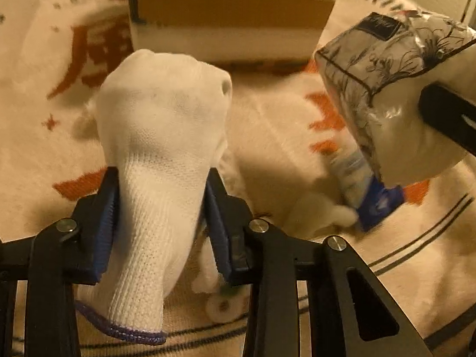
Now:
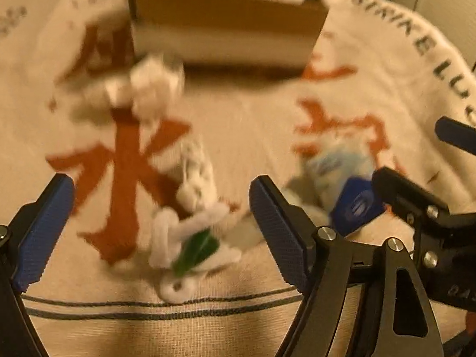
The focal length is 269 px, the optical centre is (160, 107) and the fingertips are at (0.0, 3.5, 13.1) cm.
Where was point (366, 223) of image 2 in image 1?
[387, 216]
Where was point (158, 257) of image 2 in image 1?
[200, 280]
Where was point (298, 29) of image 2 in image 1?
[306, 21]
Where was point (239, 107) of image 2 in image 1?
[252, 108]
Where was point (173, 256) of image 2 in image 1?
[214, 277]
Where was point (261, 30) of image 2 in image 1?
[269, 23]
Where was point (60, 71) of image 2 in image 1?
[52, 83]
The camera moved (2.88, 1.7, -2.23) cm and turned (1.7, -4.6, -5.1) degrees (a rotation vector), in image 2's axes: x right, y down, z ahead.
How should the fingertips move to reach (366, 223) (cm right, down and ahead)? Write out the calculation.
Match in image 1: (387, 216)
Lens distortion: too large to triangulate
Depth ≈ 14.8 cm
Right of the camera ≈ 16.1 cm
Down from the camera ≈ 9.1 cm
From the fingertips = (right, down, depth) - fingertips = (16.1, 9.1, 14.8) - (0.0, 3.5, 13.1) = (16.1, 5.6, 1.7) cm
Between the fingers? no
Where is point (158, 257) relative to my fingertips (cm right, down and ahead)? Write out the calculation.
Match in image 1: (200, 280)
Lens distortion: too large to triangulate
Depth ≈ 14.7 cm
Right of the camera ≈ -0.1 cm
Down from the camera ≈ 9.2 cm
From the fingertips = (right, down, depth) - fingertips = (-0.1, 9.2, 14.7) - (0.0, 3.5, 13.1) = (-0.1, 5.7, 1.6) cm
Between the fingers? no
